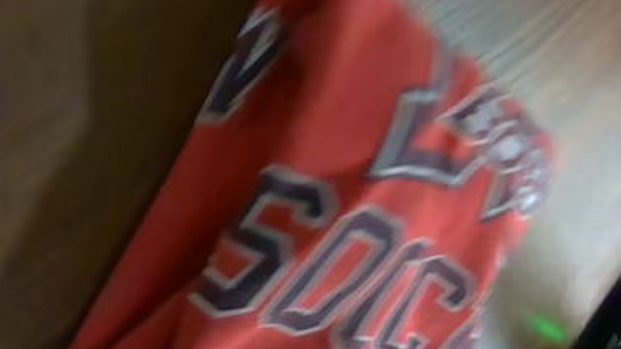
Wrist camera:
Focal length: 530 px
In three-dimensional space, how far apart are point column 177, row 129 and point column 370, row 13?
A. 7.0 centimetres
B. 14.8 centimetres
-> A
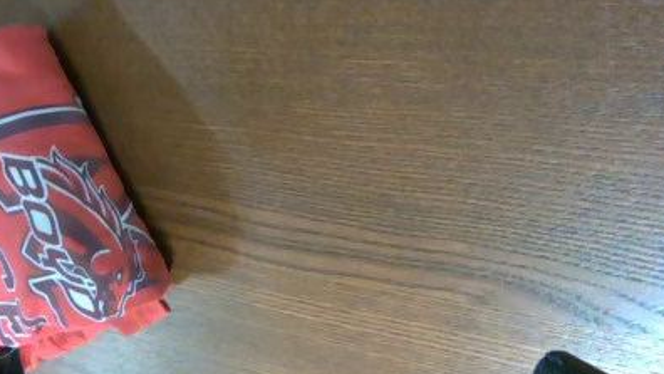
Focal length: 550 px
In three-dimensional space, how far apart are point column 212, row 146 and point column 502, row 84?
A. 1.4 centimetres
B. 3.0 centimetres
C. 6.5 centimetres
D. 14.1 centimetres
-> D
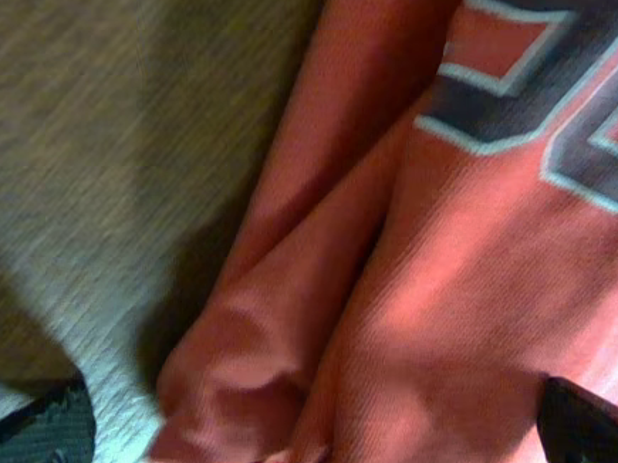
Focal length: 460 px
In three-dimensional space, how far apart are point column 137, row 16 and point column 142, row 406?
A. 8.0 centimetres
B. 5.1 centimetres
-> A
